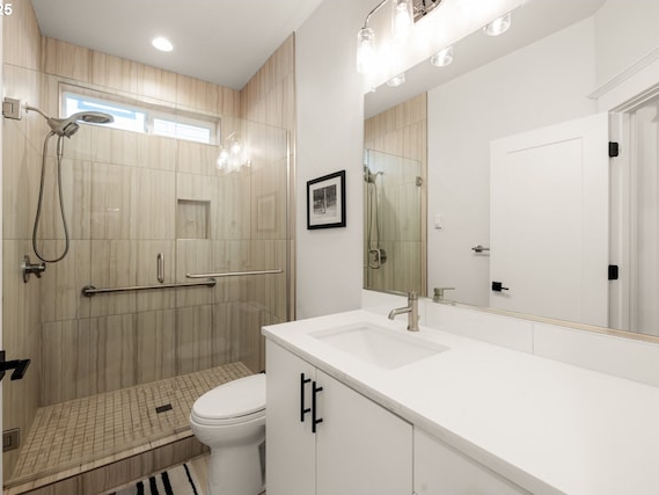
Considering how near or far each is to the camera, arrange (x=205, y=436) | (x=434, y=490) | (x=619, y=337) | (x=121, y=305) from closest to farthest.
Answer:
(x=434, y=490) → (x=619, y=337) → (x=205, y=436) → (x=121, y=305)

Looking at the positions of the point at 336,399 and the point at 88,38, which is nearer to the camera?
the point at 336,399

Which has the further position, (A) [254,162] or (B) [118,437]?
(A) [254,162]

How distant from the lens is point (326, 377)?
0.88 metres

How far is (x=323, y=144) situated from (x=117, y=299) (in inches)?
70.8

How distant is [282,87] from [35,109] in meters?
1.47

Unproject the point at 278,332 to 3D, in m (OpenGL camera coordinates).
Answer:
(-0.20, -0.33, -1.18)

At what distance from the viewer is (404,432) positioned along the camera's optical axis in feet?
2.12

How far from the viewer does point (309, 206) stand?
196 cm

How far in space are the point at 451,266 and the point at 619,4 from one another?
886mm

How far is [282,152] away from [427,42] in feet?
4.02

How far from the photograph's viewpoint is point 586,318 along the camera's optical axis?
0.88 meters

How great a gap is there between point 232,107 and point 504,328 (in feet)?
9.82

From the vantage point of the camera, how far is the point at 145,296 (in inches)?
86.6

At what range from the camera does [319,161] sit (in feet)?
6.25

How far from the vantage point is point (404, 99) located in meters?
1.39

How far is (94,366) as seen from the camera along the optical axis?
208 cm

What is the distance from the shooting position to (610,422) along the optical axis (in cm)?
59

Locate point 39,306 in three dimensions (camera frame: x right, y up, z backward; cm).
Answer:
(-183, -37, -192)

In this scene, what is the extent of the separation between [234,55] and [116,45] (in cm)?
85

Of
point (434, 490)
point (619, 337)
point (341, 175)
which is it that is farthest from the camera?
point (341, 175)

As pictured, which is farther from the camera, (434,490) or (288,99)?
(288,99)

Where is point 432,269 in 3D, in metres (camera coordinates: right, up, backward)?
(0.44, -0.09, -1.29)
